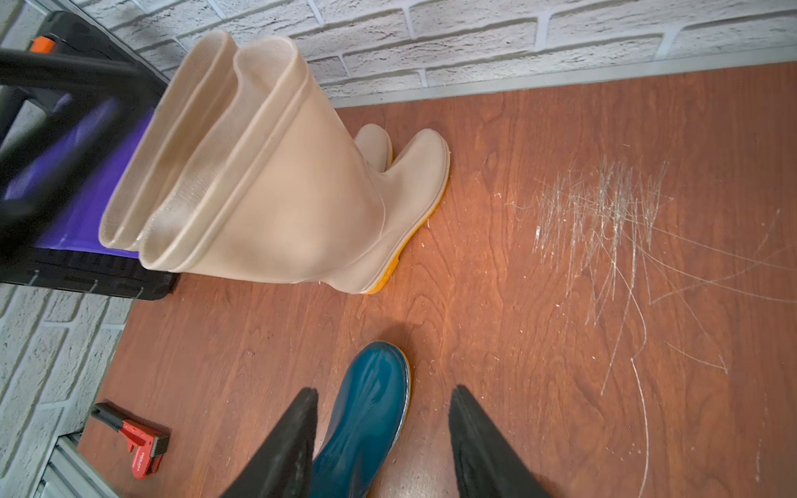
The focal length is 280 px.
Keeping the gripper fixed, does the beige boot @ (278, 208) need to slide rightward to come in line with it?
yes
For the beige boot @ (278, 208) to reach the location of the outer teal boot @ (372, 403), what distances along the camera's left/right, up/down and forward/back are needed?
right: 6.3 centimetres, then down: 19.1 centimetres, then forward: 11.4 centimetres
